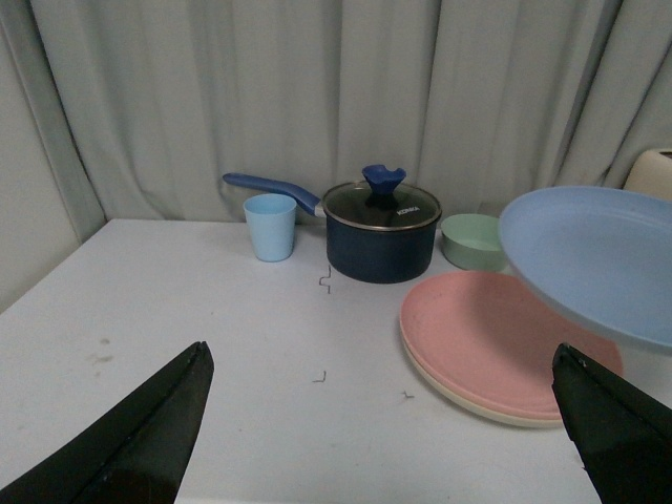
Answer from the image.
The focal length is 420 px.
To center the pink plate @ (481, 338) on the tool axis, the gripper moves 15.6 cm to the right and 24.5 cm down.
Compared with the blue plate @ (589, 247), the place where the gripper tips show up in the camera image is lower.
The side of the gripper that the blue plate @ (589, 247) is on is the right.
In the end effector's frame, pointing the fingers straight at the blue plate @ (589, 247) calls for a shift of 25.3 cm to the right and 13.4 cm down.
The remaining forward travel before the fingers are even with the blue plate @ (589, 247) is 29.8 cm.
